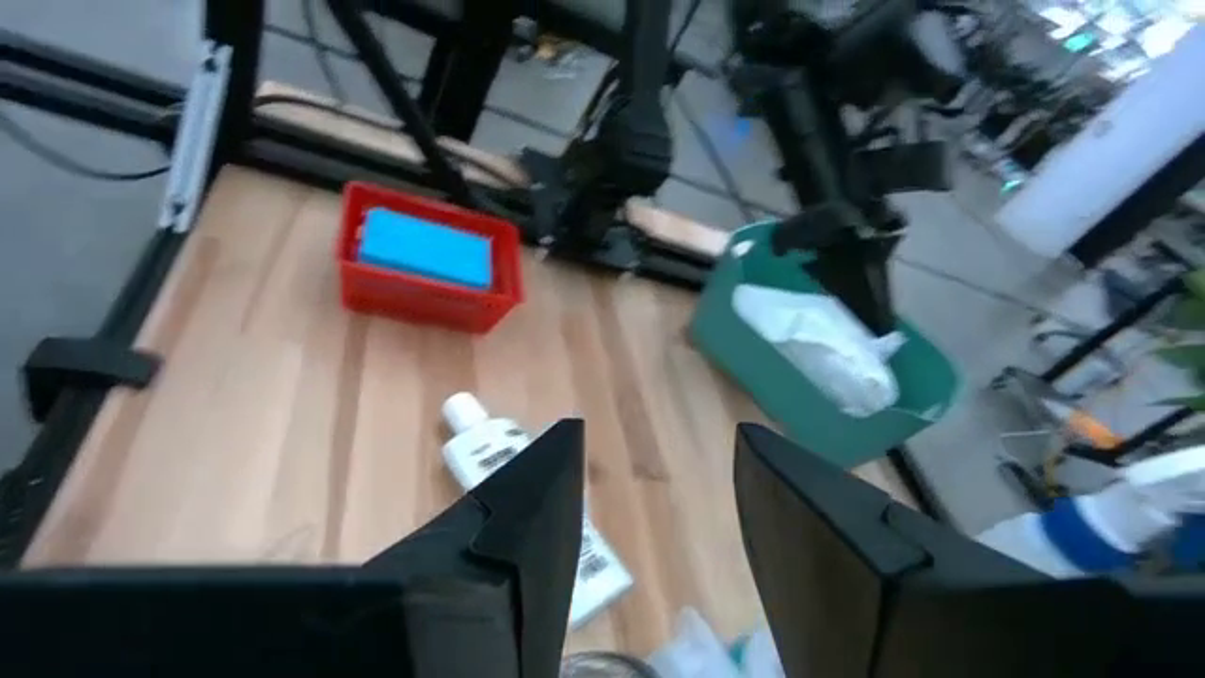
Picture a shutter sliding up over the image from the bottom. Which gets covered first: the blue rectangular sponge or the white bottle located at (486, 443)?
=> the white bottle
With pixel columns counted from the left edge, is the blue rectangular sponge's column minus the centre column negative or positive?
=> negative
